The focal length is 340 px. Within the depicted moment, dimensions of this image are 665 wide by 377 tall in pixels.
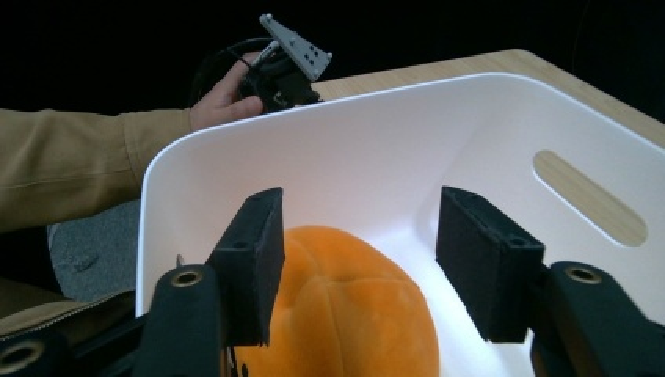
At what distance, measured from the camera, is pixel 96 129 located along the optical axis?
0.309 meters

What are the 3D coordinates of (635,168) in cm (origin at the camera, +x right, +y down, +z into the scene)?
(17.0, -1.1, 18.9)

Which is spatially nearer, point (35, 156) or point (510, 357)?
point (510, 357)

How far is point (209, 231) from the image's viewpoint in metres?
0.233

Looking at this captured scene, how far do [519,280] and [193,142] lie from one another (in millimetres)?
178

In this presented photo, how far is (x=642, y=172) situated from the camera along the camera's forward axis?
18.7 cm

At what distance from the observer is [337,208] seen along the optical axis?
277 millimetres

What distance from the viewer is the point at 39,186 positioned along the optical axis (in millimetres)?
287

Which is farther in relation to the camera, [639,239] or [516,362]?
[639,239]

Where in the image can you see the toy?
[353,313]

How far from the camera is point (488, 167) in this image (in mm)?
275

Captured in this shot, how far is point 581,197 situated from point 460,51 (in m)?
1.394

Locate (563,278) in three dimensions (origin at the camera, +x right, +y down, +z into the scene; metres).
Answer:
(0.044, 0.017, 0.064)

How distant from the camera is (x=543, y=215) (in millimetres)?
247

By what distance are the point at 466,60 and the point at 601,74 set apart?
48.21 inches

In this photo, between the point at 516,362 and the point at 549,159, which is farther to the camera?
the point at 549,159

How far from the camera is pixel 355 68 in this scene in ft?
4.806

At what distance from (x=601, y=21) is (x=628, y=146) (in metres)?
1.587
